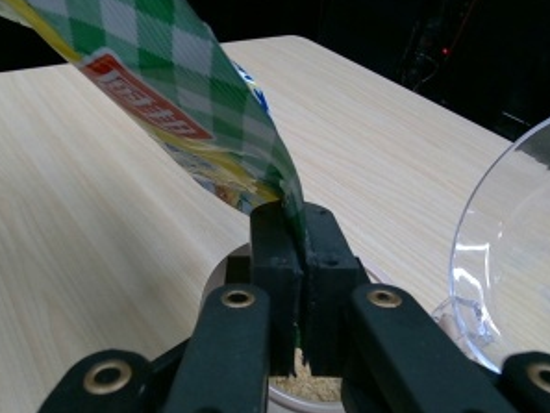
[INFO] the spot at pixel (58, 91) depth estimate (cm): 41
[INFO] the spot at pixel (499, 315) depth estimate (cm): 14
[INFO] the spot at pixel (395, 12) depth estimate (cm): 159
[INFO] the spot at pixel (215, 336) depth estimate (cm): 6
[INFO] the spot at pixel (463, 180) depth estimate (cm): 42
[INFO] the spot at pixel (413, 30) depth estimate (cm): 165
